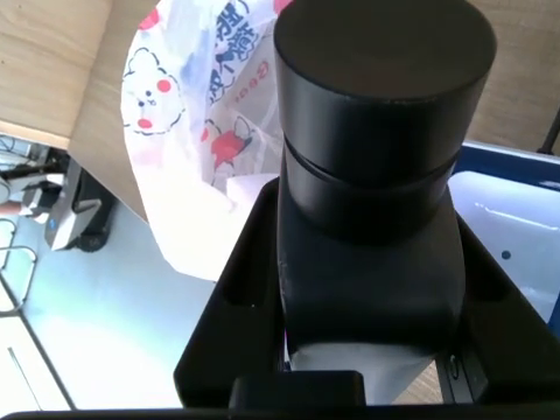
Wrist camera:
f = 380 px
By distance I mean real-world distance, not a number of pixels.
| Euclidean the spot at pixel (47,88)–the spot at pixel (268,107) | 44.1 centimeters |
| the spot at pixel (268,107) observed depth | 37.6 centimeters |
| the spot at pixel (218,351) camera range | 7.3 centimeters |
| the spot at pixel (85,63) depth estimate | 64.0 centimeters |
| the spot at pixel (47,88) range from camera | 62.6 centimeters |
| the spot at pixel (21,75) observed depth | 60.0 centimeters |
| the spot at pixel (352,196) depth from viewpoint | 6.7 centimeters |
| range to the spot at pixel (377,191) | 6.4 centimeters |
